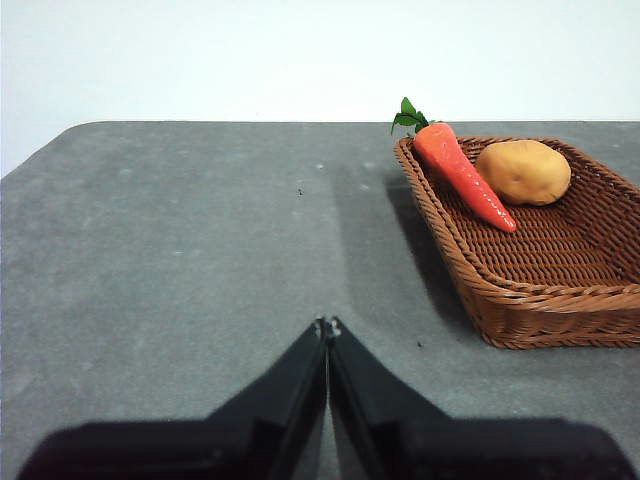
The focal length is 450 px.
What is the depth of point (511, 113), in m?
0.76
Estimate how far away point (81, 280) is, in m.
0.35
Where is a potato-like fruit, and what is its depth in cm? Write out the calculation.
Position in the image: (523, 170)
Edge pixels: (523, 140), (523, 203)
Span in the image = 203 - 140 = 63 px
Physical span: about 6.3 cm
Depth = focal length * physical span / span in the image = 450 * 6.3 / 63 = 45.0 cm
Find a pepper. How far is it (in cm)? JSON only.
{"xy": [436, 144], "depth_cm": 45.2}
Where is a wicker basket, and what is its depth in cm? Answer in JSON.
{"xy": [541, 275], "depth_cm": 36.2}
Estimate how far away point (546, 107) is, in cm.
76.2
